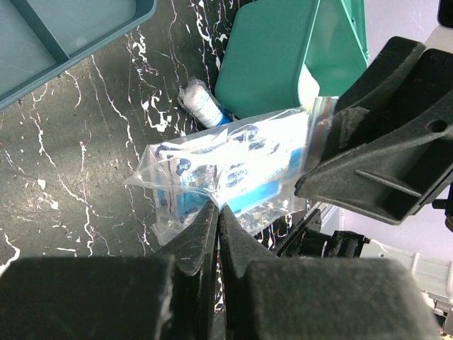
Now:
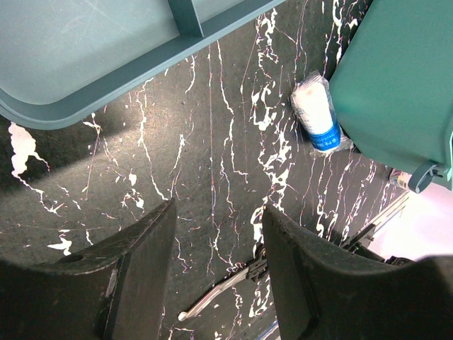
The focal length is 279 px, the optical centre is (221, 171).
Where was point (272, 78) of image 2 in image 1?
[157, 88]
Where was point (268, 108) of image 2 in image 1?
[161, 113]
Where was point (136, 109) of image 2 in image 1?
[31, 124]
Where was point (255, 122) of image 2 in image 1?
[152, 126]
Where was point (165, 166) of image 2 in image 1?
[71, 170]
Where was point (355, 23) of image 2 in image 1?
[225, 37]
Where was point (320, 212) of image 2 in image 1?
hidden
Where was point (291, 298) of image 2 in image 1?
on the gripper
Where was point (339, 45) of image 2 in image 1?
[215, 55]
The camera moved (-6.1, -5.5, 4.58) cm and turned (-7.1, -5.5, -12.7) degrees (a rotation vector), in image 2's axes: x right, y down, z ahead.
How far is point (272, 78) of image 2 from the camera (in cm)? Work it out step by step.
Same point in image 1: (157, 88)
Lens distortion: small
With the camera's turn undone = (157, 88) rotated by (7.1, 5.5, 12.7) degrees = (206, 41)
Shift in x = 206 − 272 = -66 px
Pixels from centre = 206 − 221 = -15 px
Depth = (focal length × move right − pixels from centre × move ahead) ÷ shift = (279 × (-6.1) − (-15) × 4.58) ÷ (-66) = (-1701.9 − (-68.7)) ÷ (-66) = -1633.2 ÷ (-66) = 24.7 cm
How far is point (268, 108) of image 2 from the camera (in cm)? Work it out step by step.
Same point in image 1: (161, 113)
Lens distortion: small
With the camera's turn undone = (161, 113) rotated by (7.1, 5.5, 12.7) degrees = (205, 68)
Shift in x = 205 − 268 = -63 px
Pixels from centre = 205 − 221 = -16 px
Depth = (focal length × move right − pixels from centre × move ahead) ÷ shift = (279 × (-6.1) − (-16) × 4.58) ÷ (-63) = (-1701.9 − (-73.28)) ÷ (-63) = -1628.62 ÷ (-63) = 25.9 cm
